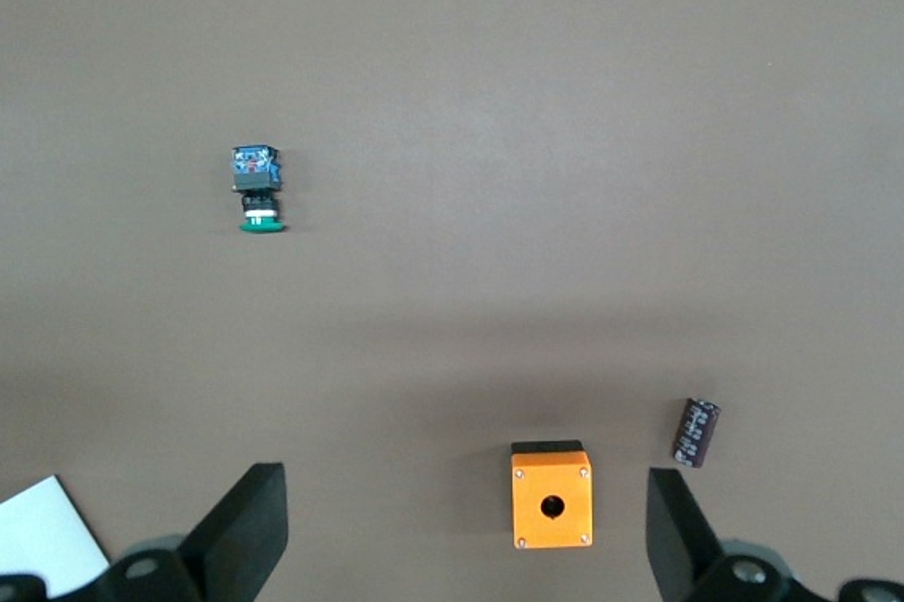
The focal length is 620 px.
Distance from the claw tips to the orange box seen at (x=553, y=475) is estimated at 42.3 centimetres.
